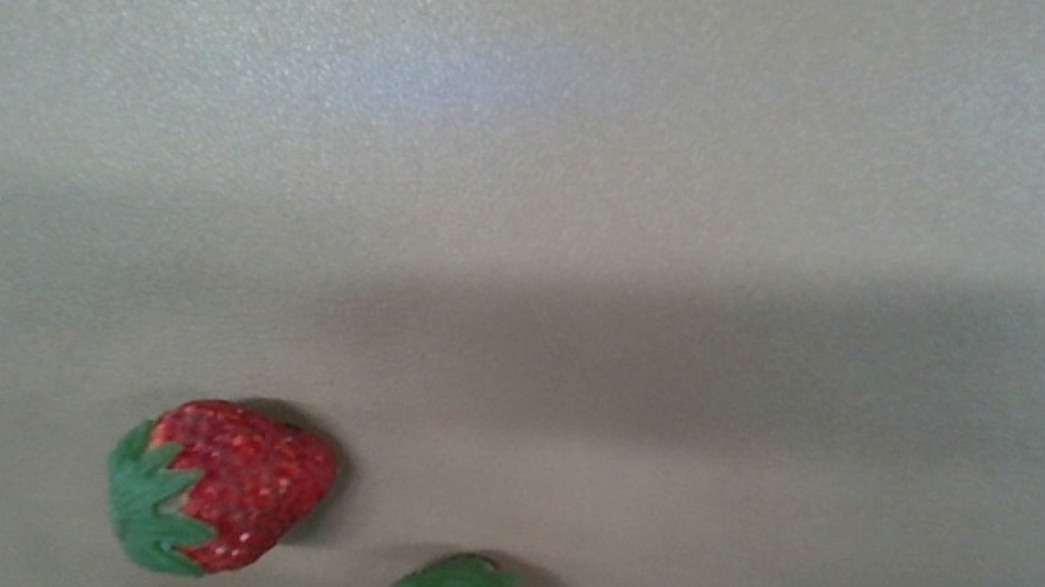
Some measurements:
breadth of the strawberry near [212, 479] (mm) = 38
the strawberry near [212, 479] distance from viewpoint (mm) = 124
